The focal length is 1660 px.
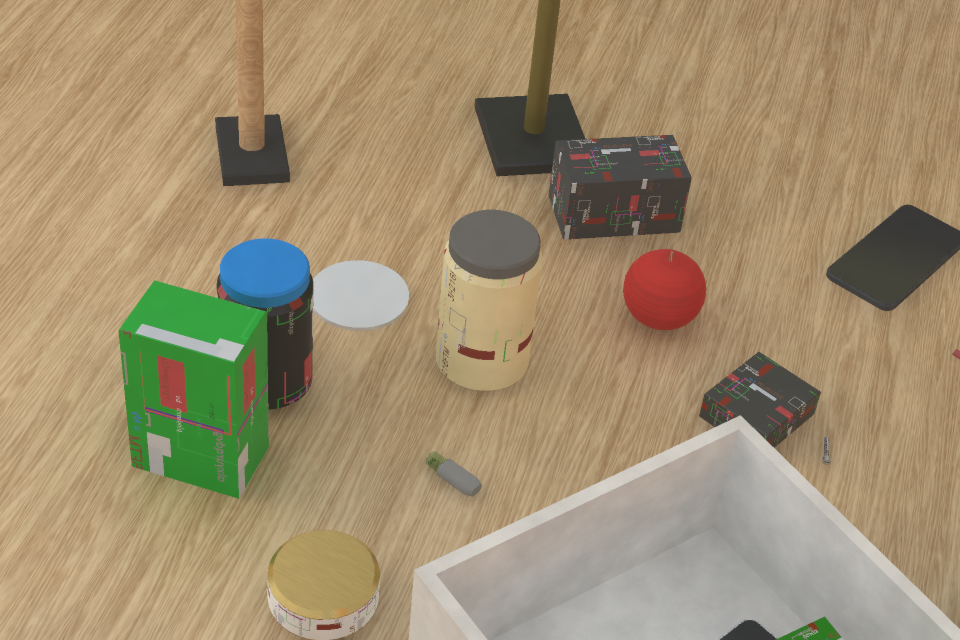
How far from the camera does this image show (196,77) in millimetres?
1764

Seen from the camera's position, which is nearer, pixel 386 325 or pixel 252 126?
pixel 386 325

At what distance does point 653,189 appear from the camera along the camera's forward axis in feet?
5.215

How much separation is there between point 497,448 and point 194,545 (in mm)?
269

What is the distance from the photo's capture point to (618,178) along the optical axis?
5.174 feet

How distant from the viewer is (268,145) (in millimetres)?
1663

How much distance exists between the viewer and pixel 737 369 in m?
1.456

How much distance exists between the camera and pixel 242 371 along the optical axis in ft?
4.136

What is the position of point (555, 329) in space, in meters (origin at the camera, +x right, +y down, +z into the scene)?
(0.069, 0.009, 1.519)

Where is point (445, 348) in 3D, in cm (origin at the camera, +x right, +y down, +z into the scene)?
(-3.0, 2.5, 143.6)

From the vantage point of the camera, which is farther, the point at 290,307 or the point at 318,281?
the point at 318,281

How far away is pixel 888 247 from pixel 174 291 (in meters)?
0.728

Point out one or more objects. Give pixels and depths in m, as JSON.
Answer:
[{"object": "can", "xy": [323, 585], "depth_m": 1.242}, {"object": "jar", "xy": [488, 299], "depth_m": 1.373}]

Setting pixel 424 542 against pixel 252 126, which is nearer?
pixel 424 542

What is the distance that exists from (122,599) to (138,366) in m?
0.178

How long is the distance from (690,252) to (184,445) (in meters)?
0.556

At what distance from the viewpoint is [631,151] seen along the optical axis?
1.610 metres

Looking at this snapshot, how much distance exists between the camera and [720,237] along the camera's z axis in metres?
1.635
